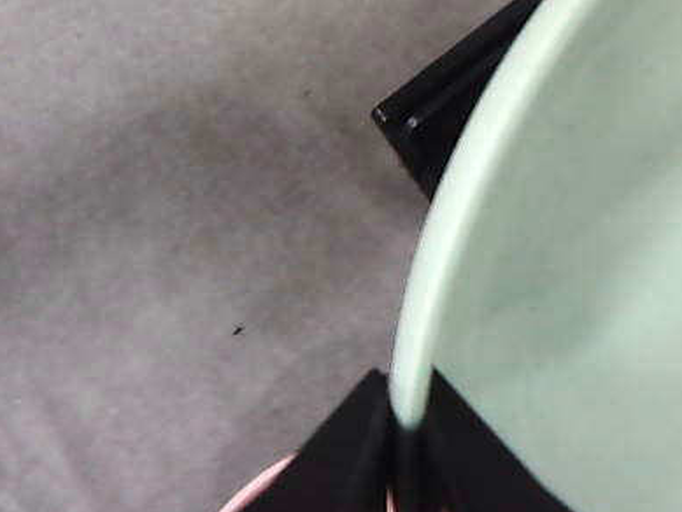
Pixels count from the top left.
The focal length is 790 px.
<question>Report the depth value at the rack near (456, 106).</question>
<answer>12.0 inches</answer>
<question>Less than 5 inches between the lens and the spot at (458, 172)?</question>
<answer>yes</answer>
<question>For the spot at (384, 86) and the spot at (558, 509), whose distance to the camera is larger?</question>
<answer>the spot at (384, 86)</answer>
